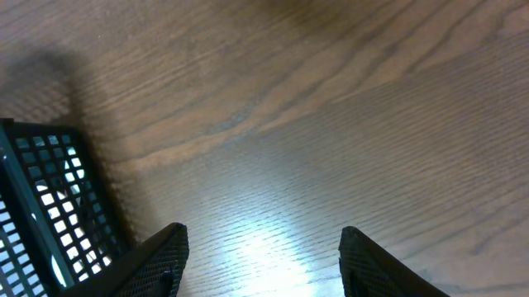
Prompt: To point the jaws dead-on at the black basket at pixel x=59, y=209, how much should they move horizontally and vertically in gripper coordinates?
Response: Left 17 cm, down 7 cm

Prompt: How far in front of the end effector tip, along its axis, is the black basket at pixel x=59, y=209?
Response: 11 cm

